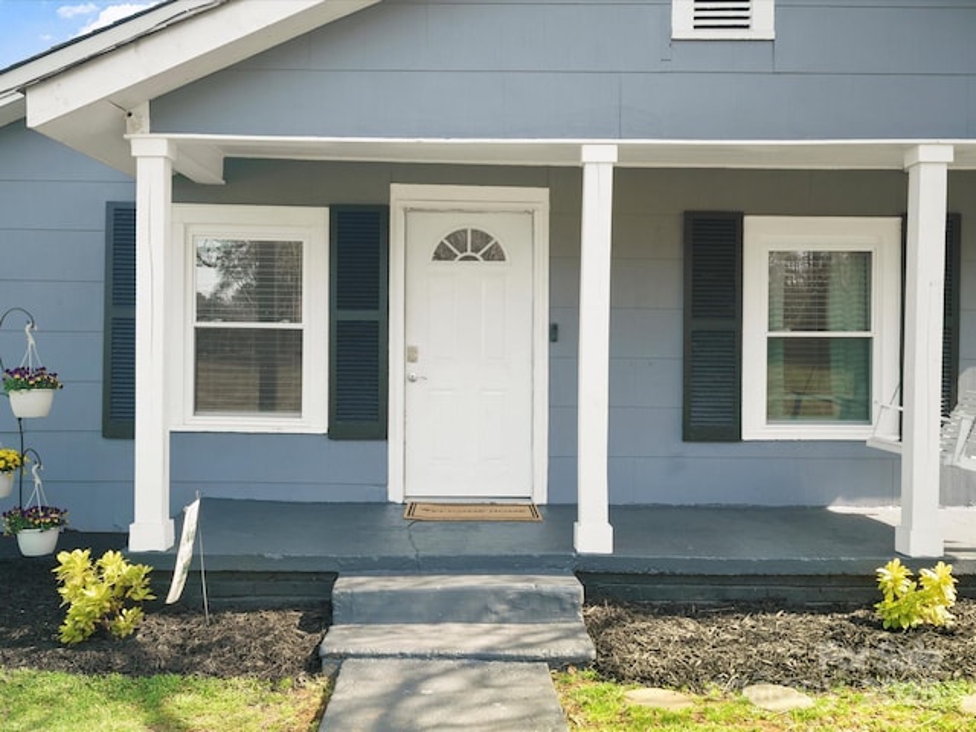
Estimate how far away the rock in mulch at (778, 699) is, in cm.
365.0
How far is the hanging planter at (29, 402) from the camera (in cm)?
512.1
